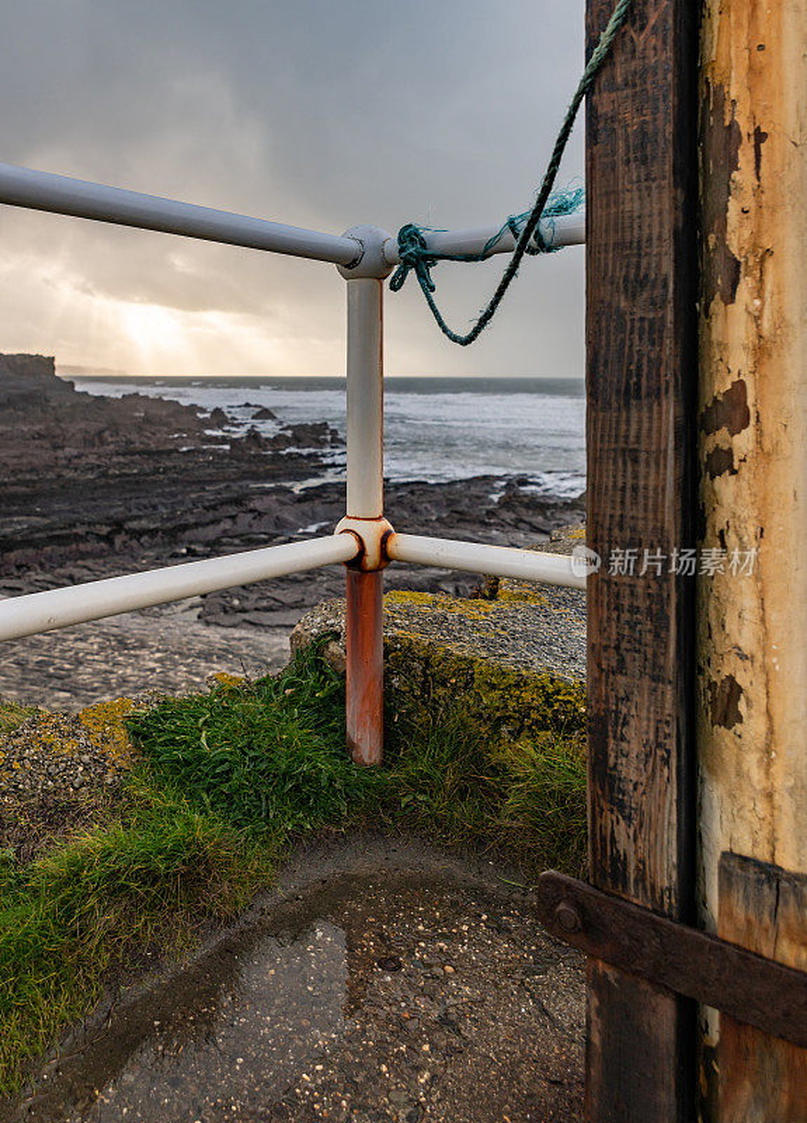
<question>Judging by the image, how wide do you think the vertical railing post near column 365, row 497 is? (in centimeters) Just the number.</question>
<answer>6.8</answer>
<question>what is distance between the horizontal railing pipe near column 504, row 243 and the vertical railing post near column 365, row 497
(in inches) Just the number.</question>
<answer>22.2</answer>
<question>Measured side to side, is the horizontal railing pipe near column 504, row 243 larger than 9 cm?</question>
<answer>No</answer>
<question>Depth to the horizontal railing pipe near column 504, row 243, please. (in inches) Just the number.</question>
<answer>69.2</answer>
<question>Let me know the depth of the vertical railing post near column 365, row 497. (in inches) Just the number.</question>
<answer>79.4</answer>
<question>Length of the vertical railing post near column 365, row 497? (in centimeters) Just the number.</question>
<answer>108.3</answer>
